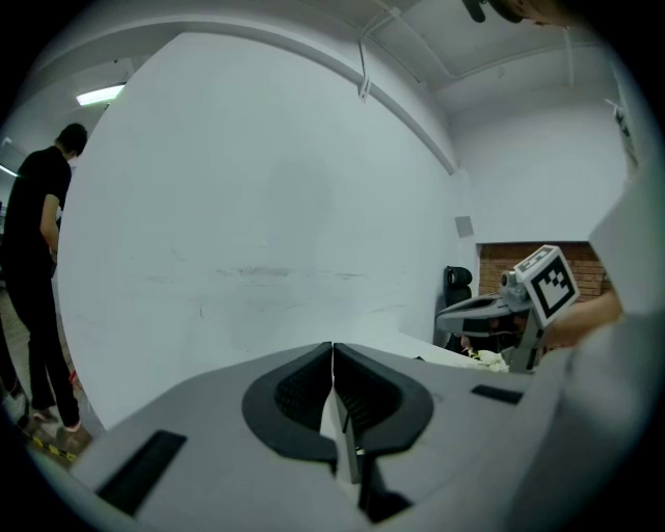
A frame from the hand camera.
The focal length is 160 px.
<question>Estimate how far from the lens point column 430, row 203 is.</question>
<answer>~95.5 centimeters</answer>
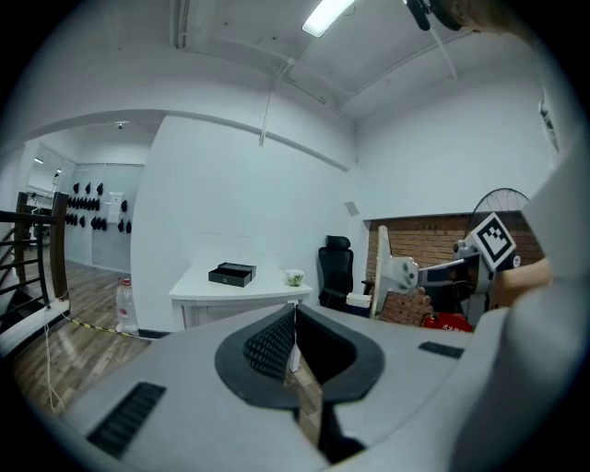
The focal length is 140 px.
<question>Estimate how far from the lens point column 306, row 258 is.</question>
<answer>~156.2 centimeters</answer>
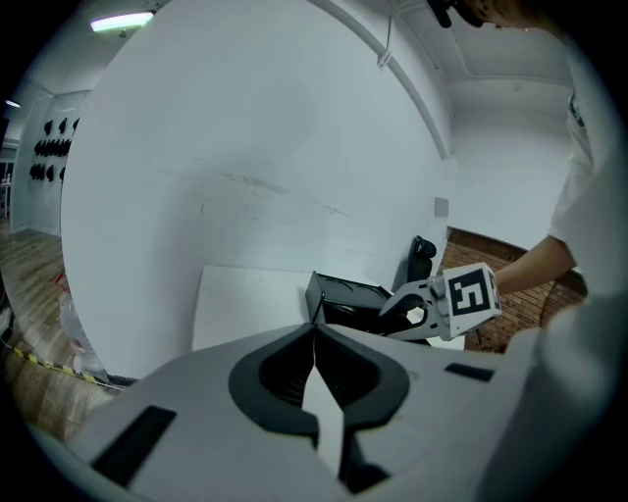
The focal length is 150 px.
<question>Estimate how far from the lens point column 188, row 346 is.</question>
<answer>~41.8 centimeters</answer>
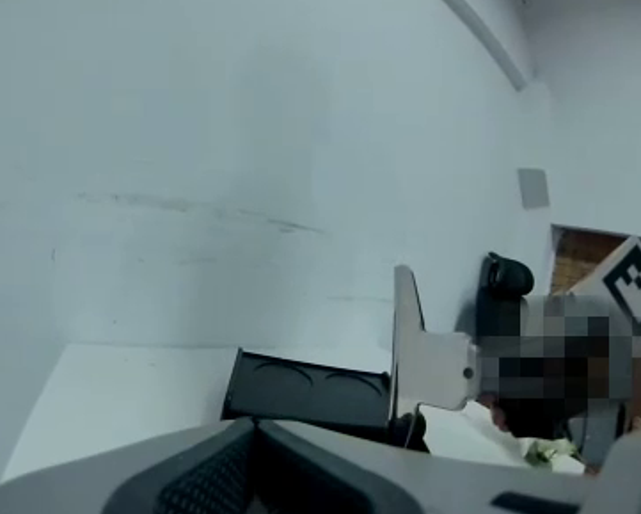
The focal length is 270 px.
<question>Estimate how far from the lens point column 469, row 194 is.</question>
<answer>~101.9 centimeters</answer>
